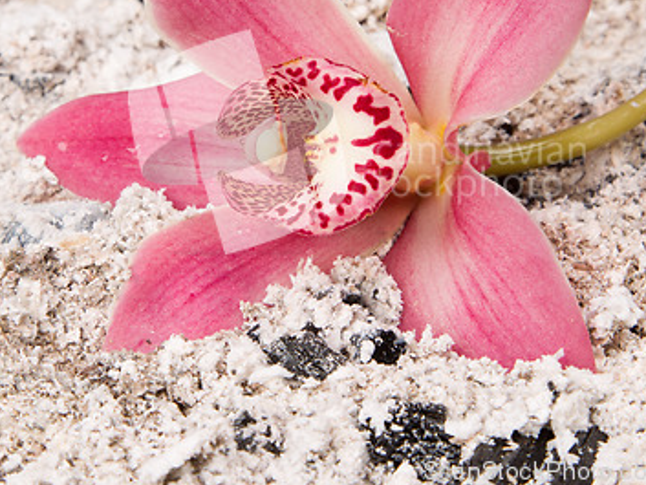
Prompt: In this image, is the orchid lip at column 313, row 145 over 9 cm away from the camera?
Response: yes

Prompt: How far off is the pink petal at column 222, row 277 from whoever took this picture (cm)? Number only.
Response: 17

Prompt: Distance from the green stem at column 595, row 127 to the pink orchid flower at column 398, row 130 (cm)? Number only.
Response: 3

